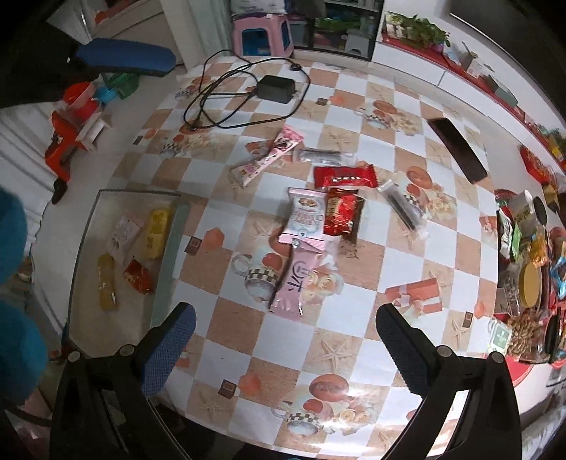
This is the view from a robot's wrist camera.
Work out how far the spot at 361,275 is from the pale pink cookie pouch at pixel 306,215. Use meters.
I get 0.094 metres.
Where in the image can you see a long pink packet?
293,282
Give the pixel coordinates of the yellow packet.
156,230
